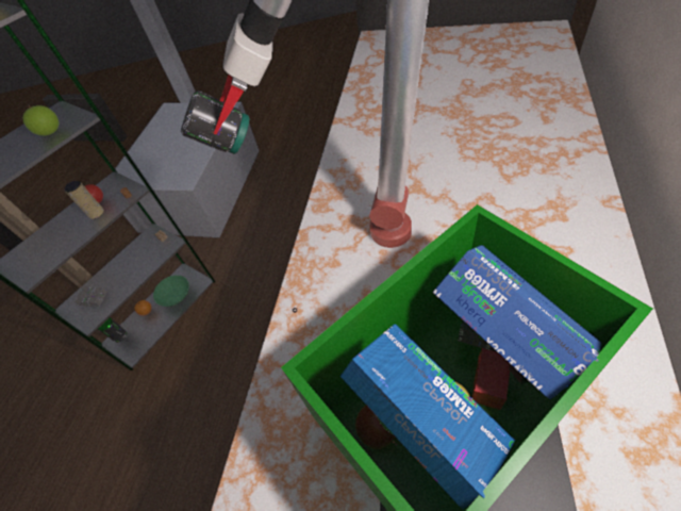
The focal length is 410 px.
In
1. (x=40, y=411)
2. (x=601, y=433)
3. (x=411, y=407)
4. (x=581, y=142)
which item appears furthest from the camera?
(x=40, y=411)

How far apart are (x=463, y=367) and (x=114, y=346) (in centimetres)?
163.3

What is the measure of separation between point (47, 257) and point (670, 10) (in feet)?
5.889

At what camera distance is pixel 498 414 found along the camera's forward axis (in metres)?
0.646

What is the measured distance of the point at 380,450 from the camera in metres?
0.638

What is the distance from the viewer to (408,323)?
2.267 ft

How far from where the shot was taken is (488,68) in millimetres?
1239

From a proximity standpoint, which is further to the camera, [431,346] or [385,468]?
[431,346]

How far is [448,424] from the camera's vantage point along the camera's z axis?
0.444m

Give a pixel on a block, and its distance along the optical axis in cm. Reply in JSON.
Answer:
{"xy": [491, 379], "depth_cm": 63.0}

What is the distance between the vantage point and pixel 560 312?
0.527 m

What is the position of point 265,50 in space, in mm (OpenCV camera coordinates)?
(-117, -320, 637)

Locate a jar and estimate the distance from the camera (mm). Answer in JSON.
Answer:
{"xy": [208, 121], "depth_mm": 723}

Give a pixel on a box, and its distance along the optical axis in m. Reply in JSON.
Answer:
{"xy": [518, 322], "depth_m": 0.507}

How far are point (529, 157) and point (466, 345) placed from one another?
1.747 feet

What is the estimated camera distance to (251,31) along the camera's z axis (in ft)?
2.028

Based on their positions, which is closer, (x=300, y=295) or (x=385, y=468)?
(x=385, y=468)

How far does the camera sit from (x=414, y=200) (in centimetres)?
95.2

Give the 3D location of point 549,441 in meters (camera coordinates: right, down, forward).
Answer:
(0.316, 0.281, 0.617)

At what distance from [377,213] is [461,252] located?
0.665 feet
